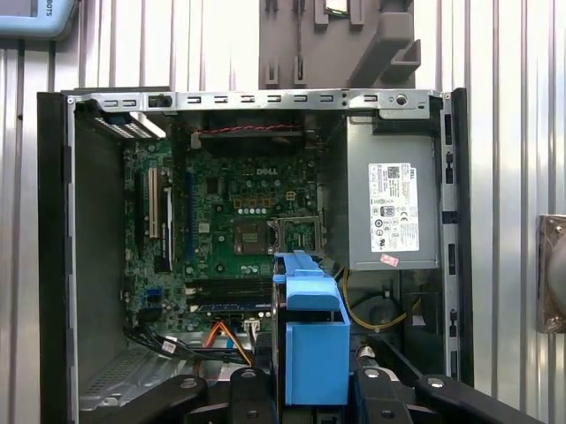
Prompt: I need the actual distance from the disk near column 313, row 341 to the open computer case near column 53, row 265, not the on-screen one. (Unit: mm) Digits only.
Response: 263

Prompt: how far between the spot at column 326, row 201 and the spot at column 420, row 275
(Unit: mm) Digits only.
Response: 132

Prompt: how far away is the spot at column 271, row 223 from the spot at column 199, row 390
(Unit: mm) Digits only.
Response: 345

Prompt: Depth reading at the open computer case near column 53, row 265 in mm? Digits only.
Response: 283

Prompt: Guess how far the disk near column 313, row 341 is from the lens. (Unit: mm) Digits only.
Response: 106

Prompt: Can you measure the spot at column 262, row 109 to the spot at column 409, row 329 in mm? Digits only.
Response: 304

